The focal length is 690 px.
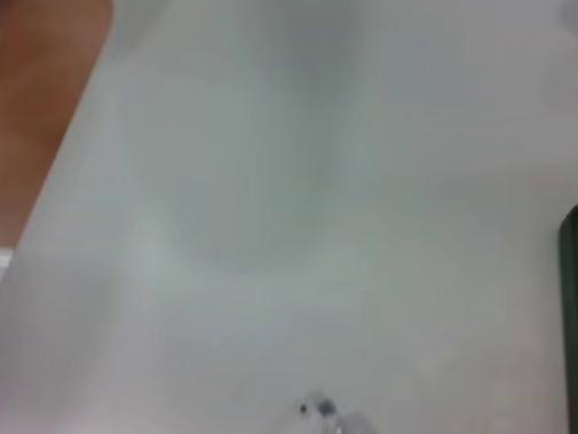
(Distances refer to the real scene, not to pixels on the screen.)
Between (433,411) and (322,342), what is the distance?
0.151 feet

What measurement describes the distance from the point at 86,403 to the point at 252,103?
14.2 cm

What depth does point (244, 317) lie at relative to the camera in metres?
0.260

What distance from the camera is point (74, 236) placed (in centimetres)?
27.3

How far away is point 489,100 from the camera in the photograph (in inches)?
12.19

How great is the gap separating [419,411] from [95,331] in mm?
121

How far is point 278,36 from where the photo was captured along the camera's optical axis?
324 millimetres

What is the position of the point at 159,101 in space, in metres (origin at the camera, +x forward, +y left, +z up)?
(0.305, 0.057, 0.051)

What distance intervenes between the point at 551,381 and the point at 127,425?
0.498 feet

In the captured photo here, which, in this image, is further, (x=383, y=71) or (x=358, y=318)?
(x=383, y=71)

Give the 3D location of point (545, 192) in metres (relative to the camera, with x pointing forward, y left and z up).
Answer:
(0.288, -0.105, 0.010)

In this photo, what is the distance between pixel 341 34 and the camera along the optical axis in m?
0.326

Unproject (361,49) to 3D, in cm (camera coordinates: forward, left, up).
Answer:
(32.2, -3.3, 7.7)

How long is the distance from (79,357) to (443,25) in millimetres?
219

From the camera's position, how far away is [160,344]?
0.833 feet

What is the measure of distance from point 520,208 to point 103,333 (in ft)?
0.562

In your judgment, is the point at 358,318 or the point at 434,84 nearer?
the point at 358,318

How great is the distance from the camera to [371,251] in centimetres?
27.4

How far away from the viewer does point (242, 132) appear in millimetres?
298

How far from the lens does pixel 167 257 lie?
27.0cm

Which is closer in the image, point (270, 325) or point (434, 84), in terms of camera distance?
point (270, 325)
